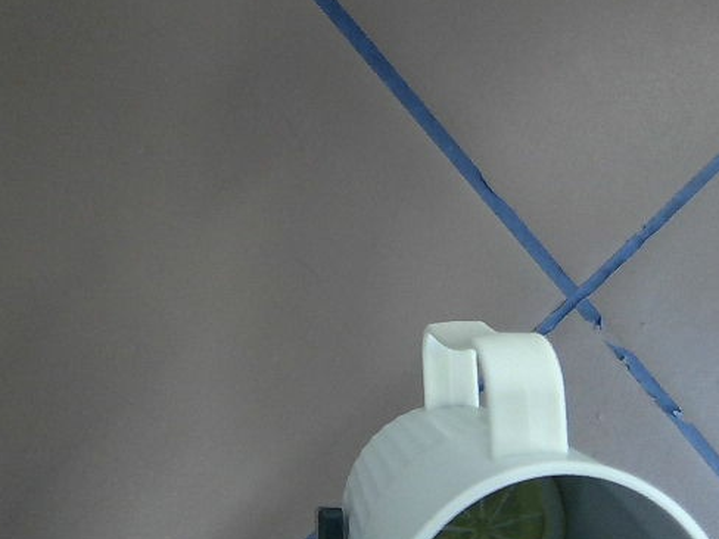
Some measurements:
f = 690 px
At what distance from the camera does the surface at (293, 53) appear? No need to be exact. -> 398 millimetres
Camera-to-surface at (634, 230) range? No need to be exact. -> 461 millimetres
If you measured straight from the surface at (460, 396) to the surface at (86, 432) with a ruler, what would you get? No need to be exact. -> 302 millimetres
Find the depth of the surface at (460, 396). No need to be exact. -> 202 millimetres
